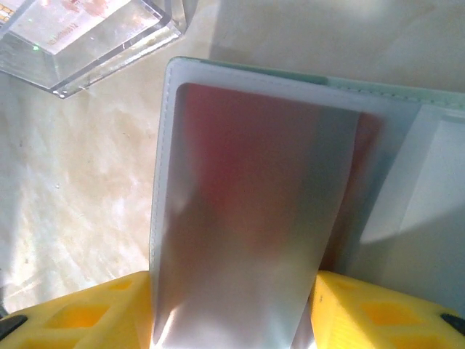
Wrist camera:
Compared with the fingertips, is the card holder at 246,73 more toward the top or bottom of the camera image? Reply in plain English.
The card holder at 246,73 is nearer the top of the camera image than the fingertips.
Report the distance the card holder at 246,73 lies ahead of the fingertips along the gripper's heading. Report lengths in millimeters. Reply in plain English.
Measured along the approach axis, the fingertips are short of the card holder at 246,73 by 10 mm.
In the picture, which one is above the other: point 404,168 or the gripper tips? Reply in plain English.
Point 404,168 appears above the gripper tips in the picture.
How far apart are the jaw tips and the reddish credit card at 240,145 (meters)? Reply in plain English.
The distance separating the reddish credit card at 240,145 from the fingertips is 0.047 m.
